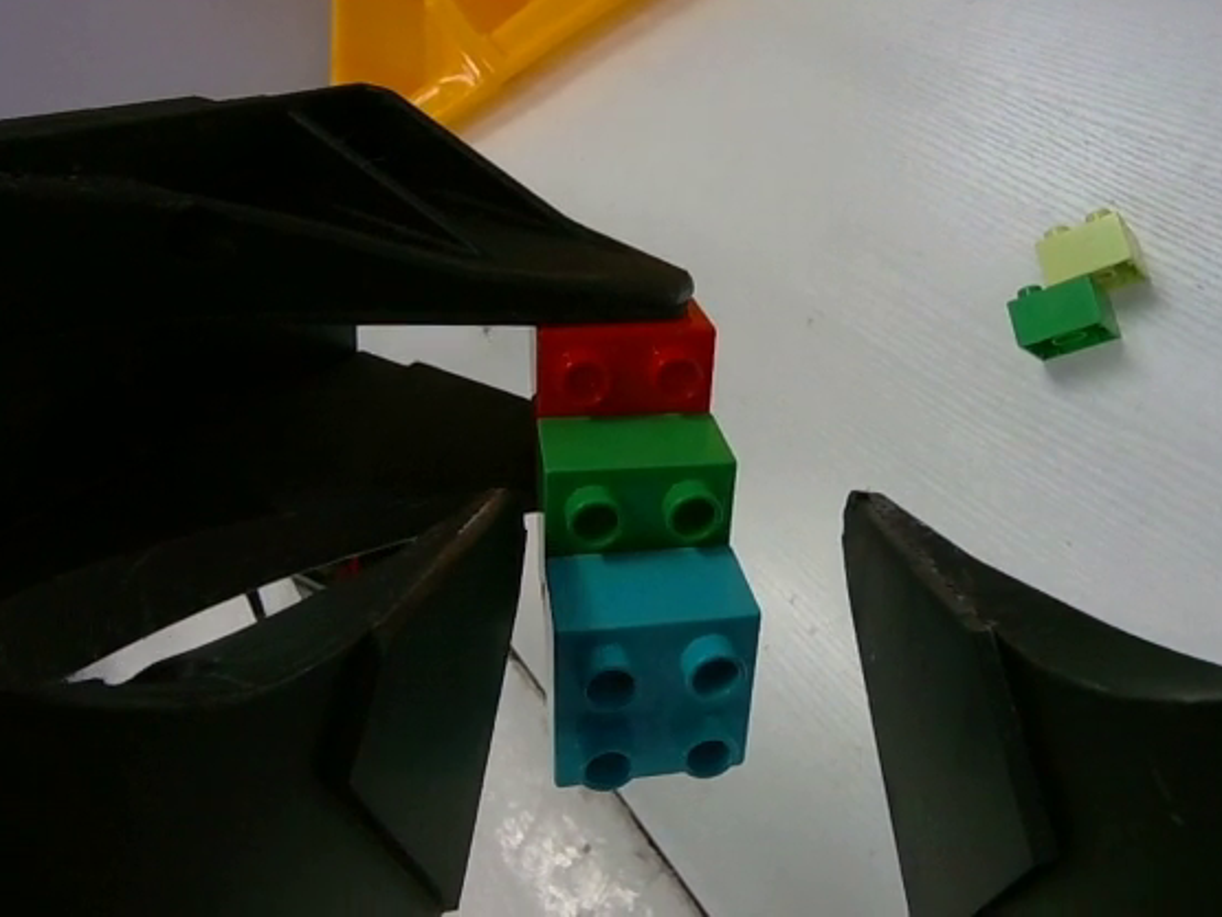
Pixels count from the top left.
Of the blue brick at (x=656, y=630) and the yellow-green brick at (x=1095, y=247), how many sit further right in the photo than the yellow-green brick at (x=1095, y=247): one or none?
None
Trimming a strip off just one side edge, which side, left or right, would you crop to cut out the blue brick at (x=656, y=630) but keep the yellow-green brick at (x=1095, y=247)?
Left
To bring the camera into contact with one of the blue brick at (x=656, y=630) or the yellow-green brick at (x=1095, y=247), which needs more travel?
The yellow-green brick
